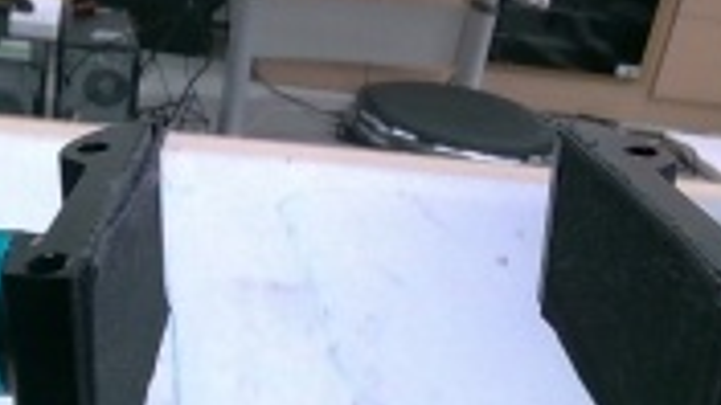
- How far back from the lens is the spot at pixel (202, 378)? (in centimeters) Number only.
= 27.7
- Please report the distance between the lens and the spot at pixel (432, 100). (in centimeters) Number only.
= 139.8
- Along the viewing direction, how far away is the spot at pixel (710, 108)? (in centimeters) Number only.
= 303.0
